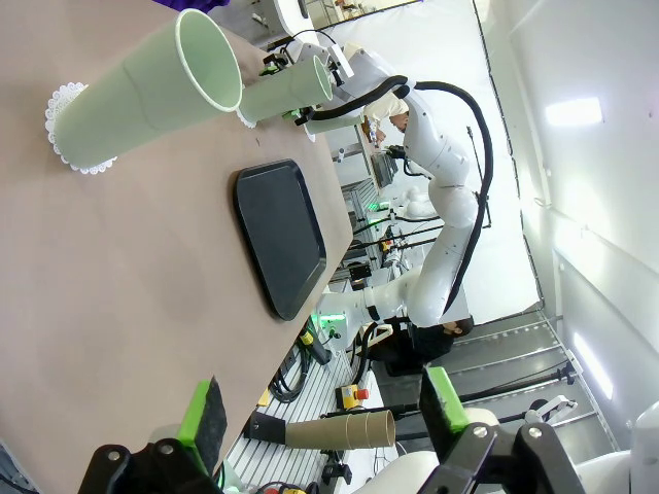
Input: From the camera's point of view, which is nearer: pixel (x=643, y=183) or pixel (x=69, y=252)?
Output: pixel (x=69, y=252)
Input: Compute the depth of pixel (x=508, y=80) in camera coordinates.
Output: roughly 344 cm
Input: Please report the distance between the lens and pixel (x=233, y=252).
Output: roughly 52 cm
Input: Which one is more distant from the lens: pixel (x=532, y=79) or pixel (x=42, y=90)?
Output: pixel (x=532, y=79)
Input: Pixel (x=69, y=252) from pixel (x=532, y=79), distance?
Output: roughly 429 cm
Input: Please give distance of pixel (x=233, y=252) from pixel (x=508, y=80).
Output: roughly 405 cm
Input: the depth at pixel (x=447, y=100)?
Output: roughly 331 cm
